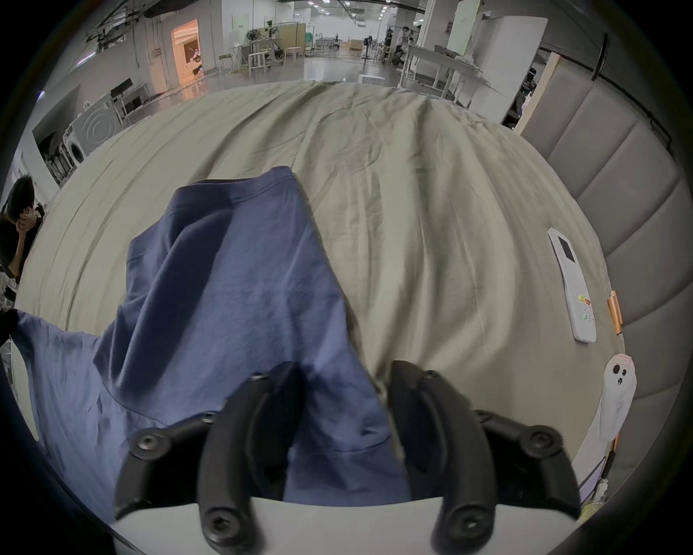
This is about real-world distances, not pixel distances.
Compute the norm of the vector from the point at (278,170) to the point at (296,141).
6.4 cm
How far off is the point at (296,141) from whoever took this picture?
18.7 cm
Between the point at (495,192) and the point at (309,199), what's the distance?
21.1 cm
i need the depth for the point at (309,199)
14.8 cm
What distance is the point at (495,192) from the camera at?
18.6 cm
